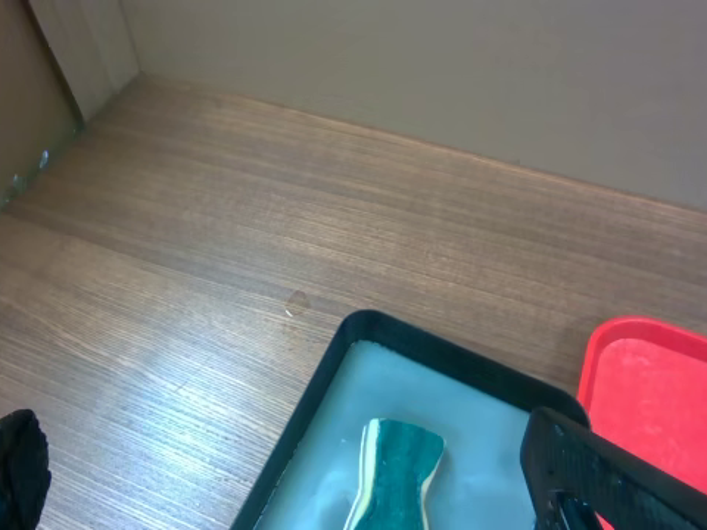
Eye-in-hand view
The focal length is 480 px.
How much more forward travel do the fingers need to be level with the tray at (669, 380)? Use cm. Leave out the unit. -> 23
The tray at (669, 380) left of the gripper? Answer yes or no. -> No
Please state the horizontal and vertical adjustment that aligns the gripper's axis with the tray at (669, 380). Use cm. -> right: 31, down: 18
